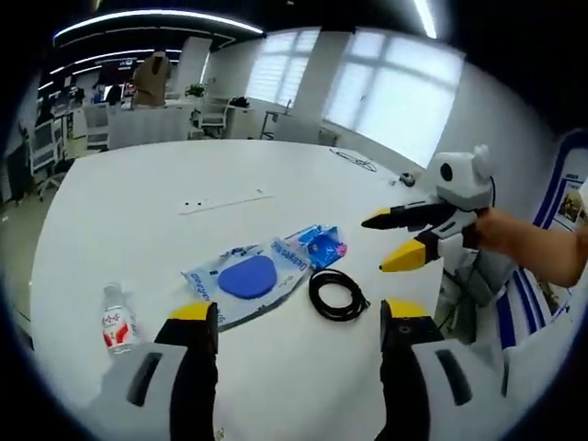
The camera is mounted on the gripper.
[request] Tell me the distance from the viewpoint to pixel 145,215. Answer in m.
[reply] ~0.342 m
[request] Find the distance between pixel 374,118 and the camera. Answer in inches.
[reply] ~86.1 in
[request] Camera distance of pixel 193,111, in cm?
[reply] ~248.6 cm
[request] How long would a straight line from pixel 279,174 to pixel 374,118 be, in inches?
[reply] ~84.0 in
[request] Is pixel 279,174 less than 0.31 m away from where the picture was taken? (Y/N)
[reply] N
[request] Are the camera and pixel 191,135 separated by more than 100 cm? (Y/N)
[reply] Y
